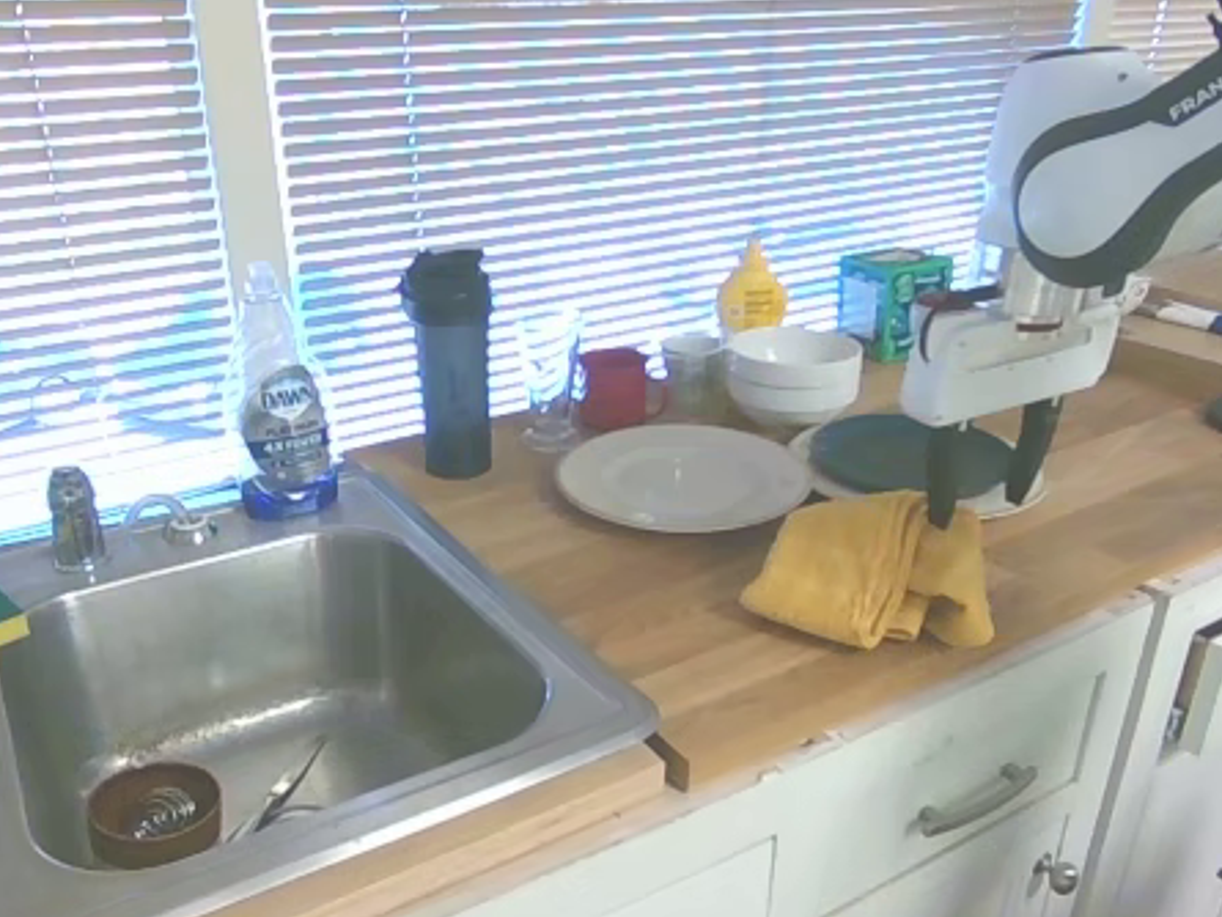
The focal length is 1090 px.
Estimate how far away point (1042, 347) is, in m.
0.824
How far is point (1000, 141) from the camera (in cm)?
75.6
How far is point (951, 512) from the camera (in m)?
0.857
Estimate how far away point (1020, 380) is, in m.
0.822
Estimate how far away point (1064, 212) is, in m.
0.641
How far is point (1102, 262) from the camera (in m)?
0.642
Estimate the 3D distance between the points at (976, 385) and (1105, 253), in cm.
17.3
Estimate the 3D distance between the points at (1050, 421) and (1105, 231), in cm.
27.3
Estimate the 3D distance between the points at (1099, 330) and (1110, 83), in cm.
20.7
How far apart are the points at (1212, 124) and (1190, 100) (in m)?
0.018
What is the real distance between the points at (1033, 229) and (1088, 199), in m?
0.037
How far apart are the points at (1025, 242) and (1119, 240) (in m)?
0.056
